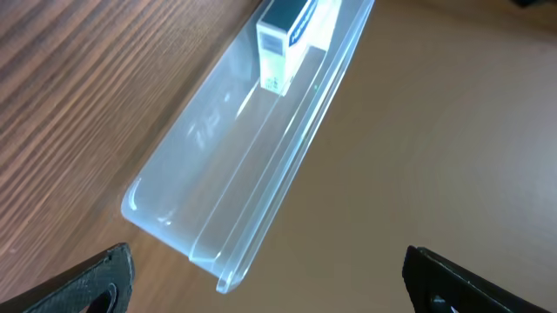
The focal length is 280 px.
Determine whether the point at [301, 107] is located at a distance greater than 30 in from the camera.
no
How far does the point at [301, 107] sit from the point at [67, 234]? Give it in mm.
279
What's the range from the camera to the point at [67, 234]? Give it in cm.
16.8
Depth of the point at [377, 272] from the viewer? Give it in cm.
58.8
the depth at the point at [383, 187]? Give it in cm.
65.4
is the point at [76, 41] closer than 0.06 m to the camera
no
